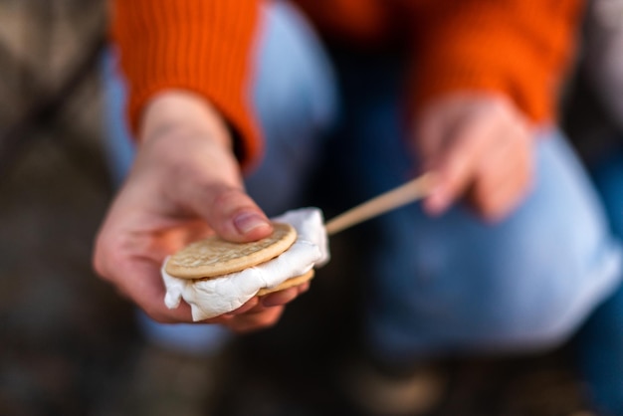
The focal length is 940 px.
The distance of the wooden skewer stick at <381, 204> from pixel <203, 311> is about 14.6 cm.
In this image, the depth of the round cracker at <228, 254> is roughly 41.6 cm.
Depth comparison of the white marshmallow and the wooden skewer stick at <381, 204>: the farther is the wooden skewer stick.
Relative to the camera, pixel <164, 3> sits at a depth of 55.0 cm.
